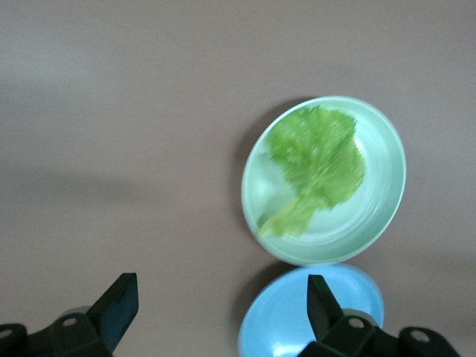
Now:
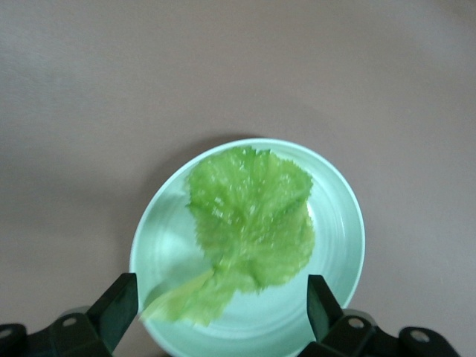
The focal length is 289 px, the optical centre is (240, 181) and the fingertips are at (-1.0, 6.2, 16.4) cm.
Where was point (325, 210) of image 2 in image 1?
[369, 139]
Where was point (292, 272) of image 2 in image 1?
[352, 190]
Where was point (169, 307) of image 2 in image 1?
[274, 227]
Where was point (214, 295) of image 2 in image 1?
[301, 215]
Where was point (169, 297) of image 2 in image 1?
[273, 220]
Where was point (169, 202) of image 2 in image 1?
[258, 159]
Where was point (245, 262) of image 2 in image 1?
[317, 189]
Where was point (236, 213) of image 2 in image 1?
[304, 157]
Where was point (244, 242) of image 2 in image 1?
[314, 175]
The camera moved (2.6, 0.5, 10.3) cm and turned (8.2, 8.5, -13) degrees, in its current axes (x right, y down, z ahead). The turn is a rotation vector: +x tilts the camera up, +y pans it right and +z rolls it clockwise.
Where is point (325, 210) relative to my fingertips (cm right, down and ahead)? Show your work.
In image 1: (369, 139)
Lens distortion: small
Without the rotation = (369, 139) rotated by (-8.2, -8.5, 13) degrees = (321, 205)
Parallax in y = 205 − 210 = -5 px, too small to triangulate
Depth ≈ 25.7 cm
Right of the camera = (x − centre x) × depth / focal length = (325 − 240) × 25.7 / 289 = 7.6 cm
Down from the camera = (y − centre y) × depth / focal length = (210 − 181) × 25.7 / 289 = 2.6 cm
Offset = (right, down, depth) − fingertips = (7.6, 2.6, 25.7) − (-1.0, 6.2, 16.4) = (8.6, -3.6, 9.3) cm
Would the fingertips close on that exact spot? no
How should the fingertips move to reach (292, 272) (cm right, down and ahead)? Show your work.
In image 1: (352, 190)
Lens distortion: small
Without the rotation = (352, 190) rotated by (-8.2, -8.5, 13) degrees = (298, 250)
Parallax in y = 250 − 272 = -22 px
Pixels from centre = 250 − 181 = 69 px
Depth = (focal length × move down − pixels from centre × move ahead) / parallax = (289 × 0.5 − 69 × 10.3) / (-22) = (144.5 − 710.7) / (-22) = -566.2 / (-22) = 25.7 cm
Right of the camera = (x − centre x) × depth / focal length = (292 − 240) × 25.7 / 289 = 4.6 cm
Down from the camera = (y − centre y) × depth / focal length = (272 − 181) × 25.7 / 289 = 8.1 cm
Offset = (right, down, depth) − fingertips = (4.6, 8.1, 25.7) − (-1.0, 6.2, 16.4) = (5.6, 1.9, 9.3) cm
Would the fingertips close on that exact spot? no
